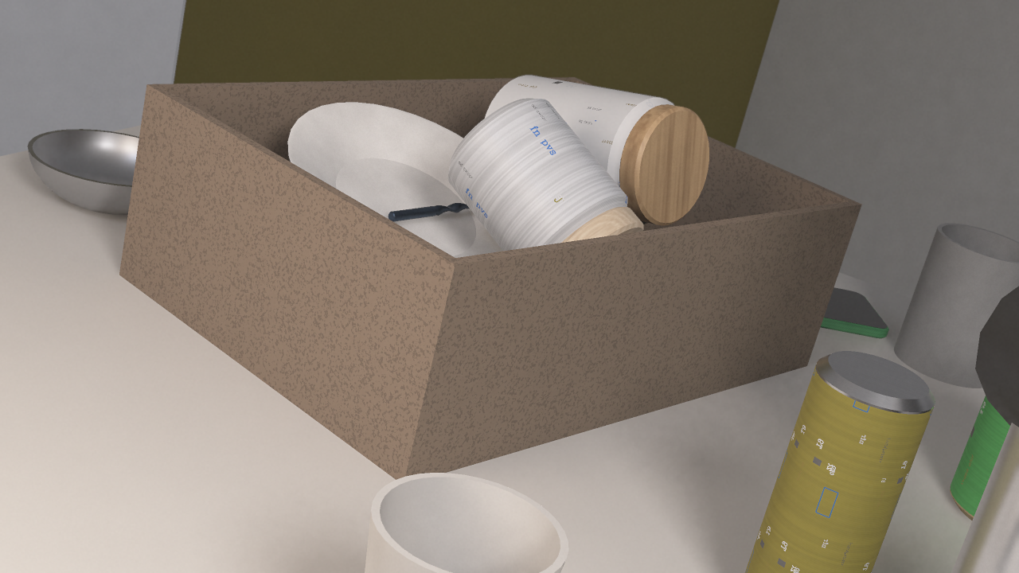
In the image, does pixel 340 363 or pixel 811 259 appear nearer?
pixel 340 363

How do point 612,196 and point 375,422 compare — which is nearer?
point 375,422

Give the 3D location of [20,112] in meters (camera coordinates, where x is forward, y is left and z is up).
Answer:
(2.145, 0.724, 0.258)

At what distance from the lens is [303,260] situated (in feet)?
2.46

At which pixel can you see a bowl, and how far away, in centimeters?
(87, 162), 100.2 centimeters

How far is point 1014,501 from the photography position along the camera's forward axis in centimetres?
58.1

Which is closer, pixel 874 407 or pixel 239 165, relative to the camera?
pixel 874 407

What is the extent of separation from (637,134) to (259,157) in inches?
8.67

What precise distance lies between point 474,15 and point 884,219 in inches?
46.76

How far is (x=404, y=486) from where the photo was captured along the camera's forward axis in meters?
0.52

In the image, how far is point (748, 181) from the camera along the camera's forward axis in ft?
3.29

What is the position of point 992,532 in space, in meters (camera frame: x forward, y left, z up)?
(0.592, -0.197, -0.100)

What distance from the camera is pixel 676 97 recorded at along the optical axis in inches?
159.25

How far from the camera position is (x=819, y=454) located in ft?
2.05

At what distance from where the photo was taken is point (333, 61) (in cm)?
344.5

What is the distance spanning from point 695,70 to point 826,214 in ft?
10.44

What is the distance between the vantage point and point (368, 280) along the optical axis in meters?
0.72

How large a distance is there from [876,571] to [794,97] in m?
3.42
